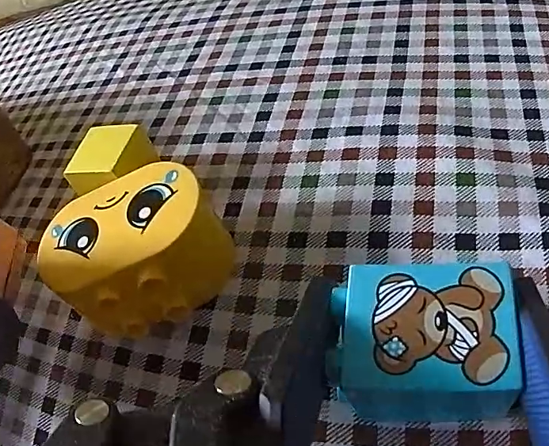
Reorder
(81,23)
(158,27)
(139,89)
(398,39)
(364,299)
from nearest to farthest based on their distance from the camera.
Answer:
(364,299) < (398,39) < (139,89) < (158,27) < (81,23)

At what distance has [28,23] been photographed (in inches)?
14.52

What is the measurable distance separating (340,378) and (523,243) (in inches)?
2.94

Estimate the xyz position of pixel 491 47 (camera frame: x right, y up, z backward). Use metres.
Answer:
(0.094, 0.078, -0.191)

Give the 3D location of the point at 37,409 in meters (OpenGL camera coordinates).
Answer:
(-0.089, -0.066, -0.151)

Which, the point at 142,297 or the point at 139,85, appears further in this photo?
the point at 139,85

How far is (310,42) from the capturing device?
0.744ft

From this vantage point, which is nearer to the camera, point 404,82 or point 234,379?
point 234,379

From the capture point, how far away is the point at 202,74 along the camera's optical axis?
0.236 m

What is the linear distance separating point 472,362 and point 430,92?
126mm

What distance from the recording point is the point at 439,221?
0.148 metres

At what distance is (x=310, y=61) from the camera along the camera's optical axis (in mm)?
217

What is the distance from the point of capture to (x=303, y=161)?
0.593 feet

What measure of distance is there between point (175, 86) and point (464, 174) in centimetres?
15.1

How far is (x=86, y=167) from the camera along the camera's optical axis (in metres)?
0.172

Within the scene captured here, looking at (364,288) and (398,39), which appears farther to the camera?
(398,39)

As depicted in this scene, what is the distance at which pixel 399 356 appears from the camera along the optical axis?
97mm

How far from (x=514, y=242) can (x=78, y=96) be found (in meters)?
0.240

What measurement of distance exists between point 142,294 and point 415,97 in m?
0.127

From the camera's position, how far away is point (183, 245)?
13.8 cm

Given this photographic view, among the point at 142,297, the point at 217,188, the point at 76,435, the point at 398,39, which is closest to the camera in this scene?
the point at 76,435

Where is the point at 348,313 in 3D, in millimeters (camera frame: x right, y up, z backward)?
(16, -20, -106)
